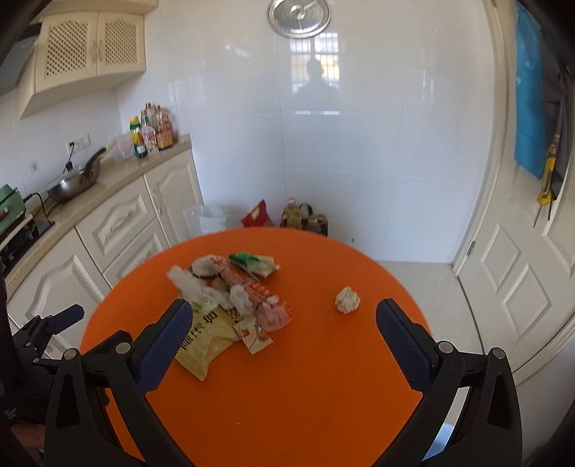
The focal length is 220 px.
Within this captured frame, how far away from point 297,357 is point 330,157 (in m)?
0.954

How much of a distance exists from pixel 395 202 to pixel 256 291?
3.420 ft

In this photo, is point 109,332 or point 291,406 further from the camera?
point 109,332

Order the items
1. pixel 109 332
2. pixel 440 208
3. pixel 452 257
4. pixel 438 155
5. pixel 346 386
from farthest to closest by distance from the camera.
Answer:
pixel 452 257 > pixel 440 208 > pixel 438 155 > pixel 109 332 > pixel 346 386

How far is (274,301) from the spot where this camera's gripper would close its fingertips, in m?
0.146

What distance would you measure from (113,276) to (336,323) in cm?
82.5

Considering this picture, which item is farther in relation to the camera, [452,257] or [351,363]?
[452,257]

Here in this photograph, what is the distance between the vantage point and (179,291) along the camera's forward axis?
0.334 metres

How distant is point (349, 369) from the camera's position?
0.217m

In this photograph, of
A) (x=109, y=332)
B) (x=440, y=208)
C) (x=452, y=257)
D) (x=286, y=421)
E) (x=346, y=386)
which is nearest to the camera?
(x=286, y=421)

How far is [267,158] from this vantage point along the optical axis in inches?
42.13

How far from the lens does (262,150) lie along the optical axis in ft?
3.443

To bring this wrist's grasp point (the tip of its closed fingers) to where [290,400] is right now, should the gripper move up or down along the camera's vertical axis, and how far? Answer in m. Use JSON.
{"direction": "down", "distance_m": 0.143}

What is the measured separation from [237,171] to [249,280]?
0.959m

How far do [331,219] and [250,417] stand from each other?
1110mm

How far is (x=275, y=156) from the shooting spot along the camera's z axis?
1.057 metres

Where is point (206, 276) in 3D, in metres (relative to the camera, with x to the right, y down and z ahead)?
(-0.118, 0.063, 0.328)

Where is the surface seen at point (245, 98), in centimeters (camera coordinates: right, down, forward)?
(-17.6, -65.7, 90.2)

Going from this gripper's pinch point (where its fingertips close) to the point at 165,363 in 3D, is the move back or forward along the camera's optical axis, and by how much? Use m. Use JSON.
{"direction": "back", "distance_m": 0.058}

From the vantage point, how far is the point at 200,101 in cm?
93.3

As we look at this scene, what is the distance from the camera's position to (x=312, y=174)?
1.077 meters

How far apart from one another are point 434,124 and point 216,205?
50.59 inches

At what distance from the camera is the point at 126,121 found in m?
1.028

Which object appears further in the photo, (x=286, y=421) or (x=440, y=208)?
(x=440, y=208)

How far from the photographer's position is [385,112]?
81.8 centimetres

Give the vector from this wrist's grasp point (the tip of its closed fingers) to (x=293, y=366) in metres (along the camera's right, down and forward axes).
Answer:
(0.012, 0.117, 0.099)

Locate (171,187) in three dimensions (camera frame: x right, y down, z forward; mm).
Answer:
(-552, -242, 990)
